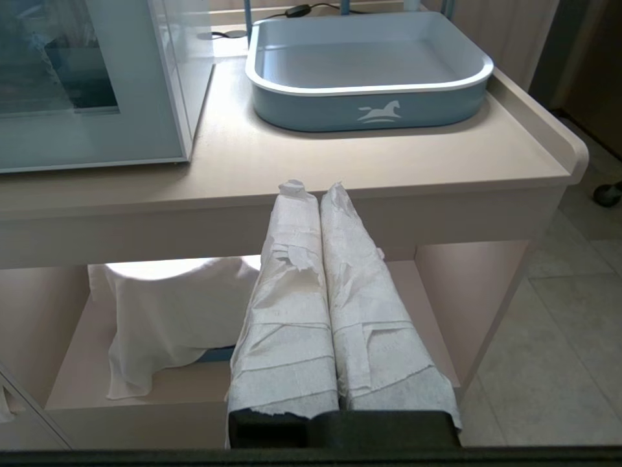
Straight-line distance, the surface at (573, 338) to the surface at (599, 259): 41 cm.
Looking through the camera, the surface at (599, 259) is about 164 cm away.
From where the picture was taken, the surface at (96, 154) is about 48 cm away.
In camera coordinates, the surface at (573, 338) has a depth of 141 cm.
